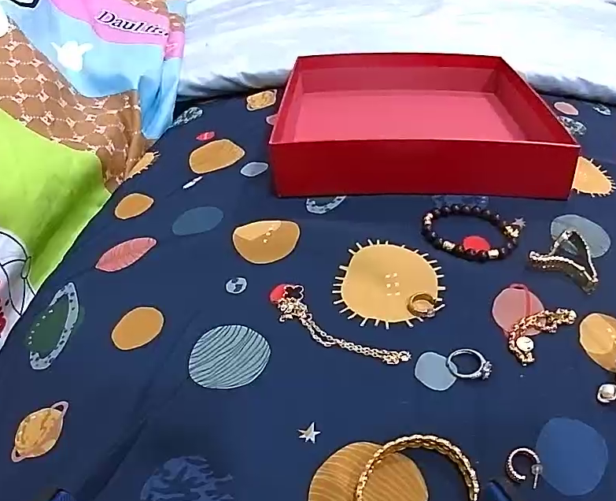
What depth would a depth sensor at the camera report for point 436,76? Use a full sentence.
In camera coordinates, point 436,76 has a depth of 0.534 m.
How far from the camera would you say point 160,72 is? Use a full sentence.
The camera is separated from point 160,72 by 0.561 m.
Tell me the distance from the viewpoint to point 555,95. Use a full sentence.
From the lens, point 555,95 is about 0.538 m away.
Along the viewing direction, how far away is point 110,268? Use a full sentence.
Point 110,268 has a depth from the camera of 0.336 m.
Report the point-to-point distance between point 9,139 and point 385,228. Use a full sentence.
Taking depth into account, point 9,139 and point 385,228 are 0.323 m apart.
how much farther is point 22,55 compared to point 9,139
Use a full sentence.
Point 22,55 sits deeper in the scene than point 9,139, by 0.081 m.
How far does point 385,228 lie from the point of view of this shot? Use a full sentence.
The camera sees point 385,228 at a depth of 0.342 m.
